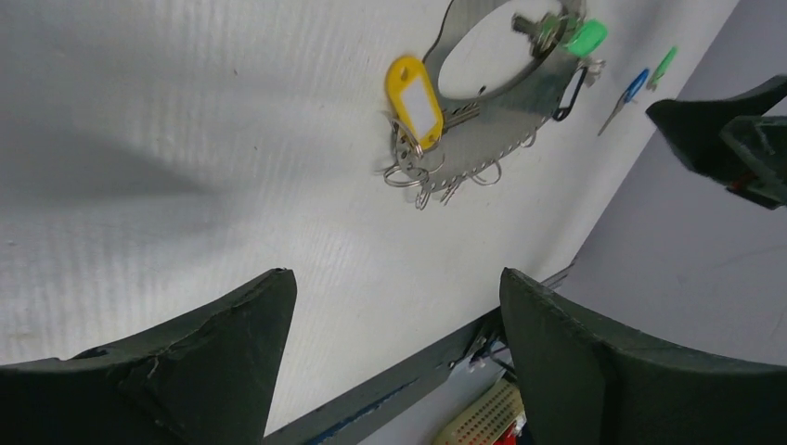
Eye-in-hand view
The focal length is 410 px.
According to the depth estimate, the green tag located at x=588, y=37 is 265 mm from the camera.
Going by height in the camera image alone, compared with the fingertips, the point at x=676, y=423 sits lower.
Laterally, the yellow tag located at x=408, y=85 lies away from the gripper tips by 5 mm to the right.
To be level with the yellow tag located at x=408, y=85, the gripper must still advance 83 mm.
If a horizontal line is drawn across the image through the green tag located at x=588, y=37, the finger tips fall below it.
